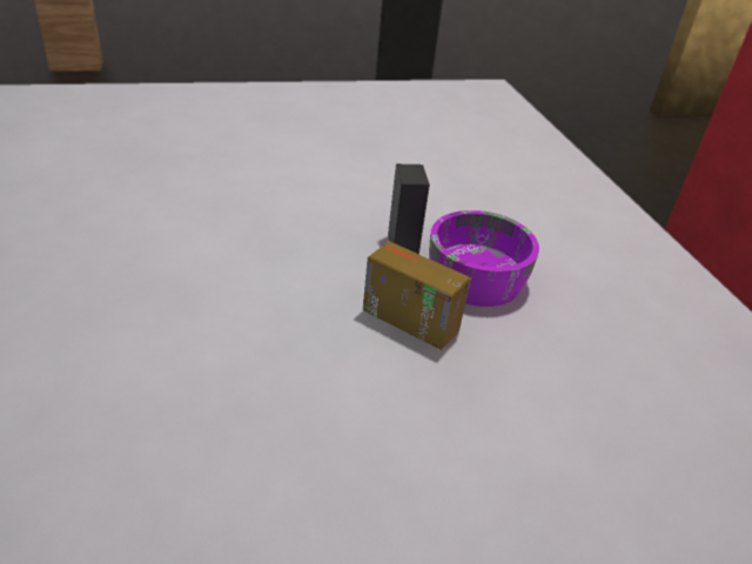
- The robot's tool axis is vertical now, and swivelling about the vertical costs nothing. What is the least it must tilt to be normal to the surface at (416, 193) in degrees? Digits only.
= 90
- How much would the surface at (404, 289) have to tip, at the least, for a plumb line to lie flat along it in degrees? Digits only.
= 0
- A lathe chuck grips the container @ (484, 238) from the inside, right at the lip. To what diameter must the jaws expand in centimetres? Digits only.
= 6.4
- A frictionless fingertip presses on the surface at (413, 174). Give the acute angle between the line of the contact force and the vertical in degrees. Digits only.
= 0
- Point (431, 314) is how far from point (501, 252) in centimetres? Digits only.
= 11.2
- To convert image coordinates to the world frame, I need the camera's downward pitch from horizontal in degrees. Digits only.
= 37
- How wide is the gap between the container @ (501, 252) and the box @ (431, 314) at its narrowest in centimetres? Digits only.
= 2.2
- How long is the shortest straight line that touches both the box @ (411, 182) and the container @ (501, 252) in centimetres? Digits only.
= 0.7
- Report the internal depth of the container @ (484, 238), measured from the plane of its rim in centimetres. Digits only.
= 2.5
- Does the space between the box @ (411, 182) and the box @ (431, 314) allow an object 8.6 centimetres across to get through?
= no
